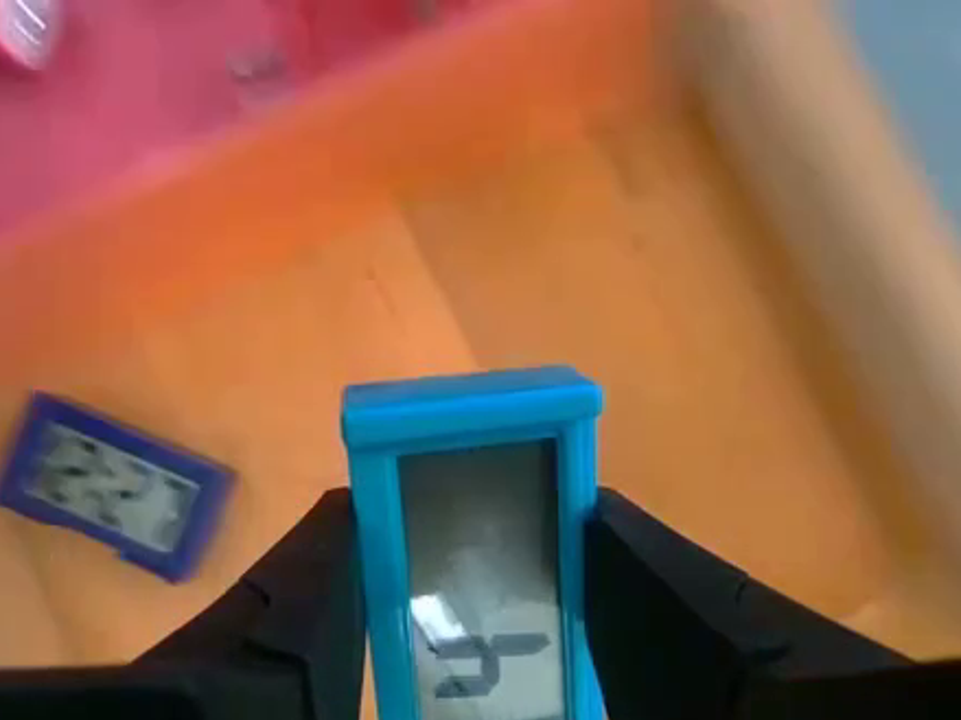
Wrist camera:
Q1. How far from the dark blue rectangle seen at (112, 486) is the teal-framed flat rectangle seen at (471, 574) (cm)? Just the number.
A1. 13.9

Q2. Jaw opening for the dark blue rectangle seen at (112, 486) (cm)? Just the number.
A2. 3.3

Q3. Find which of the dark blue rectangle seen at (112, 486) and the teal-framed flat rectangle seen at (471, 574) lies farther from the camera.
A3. dark blue rectangle

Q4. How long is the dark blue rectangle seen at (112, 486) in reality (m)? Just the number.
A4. 0.064

